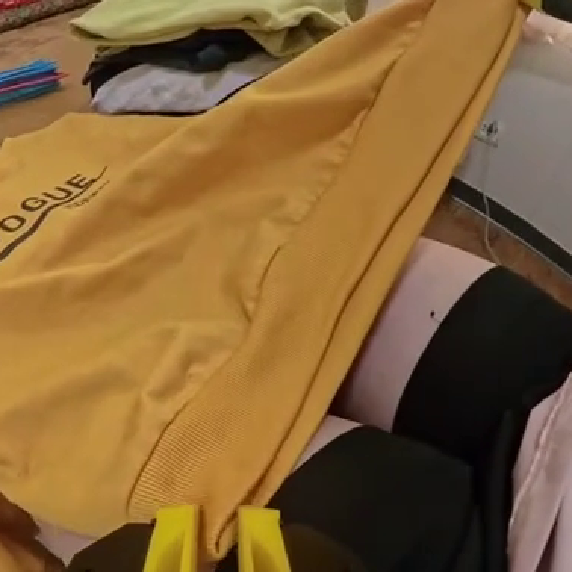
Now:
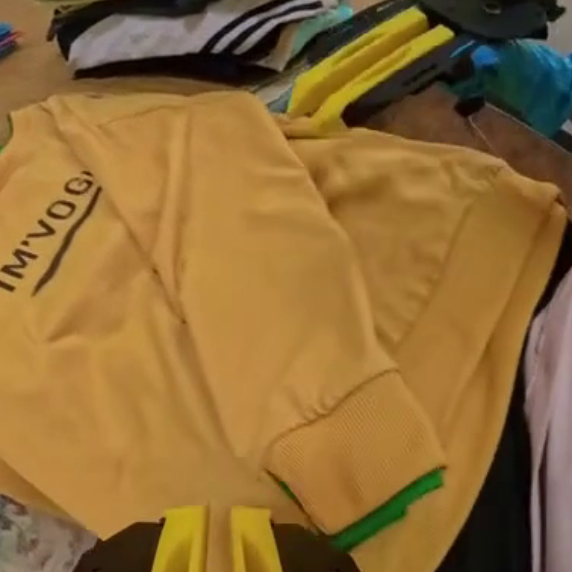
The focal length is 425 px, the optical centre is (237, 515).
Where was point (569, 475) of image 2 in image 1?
out of view
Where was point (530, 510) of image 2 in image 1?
out of view
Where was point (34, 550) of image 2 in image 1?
out of view
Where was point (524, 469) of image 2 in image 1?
out of view
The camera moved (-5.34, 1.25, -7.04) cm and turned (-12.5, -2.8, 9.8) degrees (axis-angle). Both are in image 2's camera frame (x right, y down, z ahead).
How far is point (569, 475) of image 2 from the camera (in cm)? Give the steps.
Match in image 1: out of view, so can't triangulate
Depth: about 18.9 cm
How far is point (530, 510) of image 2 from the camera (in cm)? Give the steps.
Match in image 1: out of view, so can't triangulate
Depth: about 21.2 cm
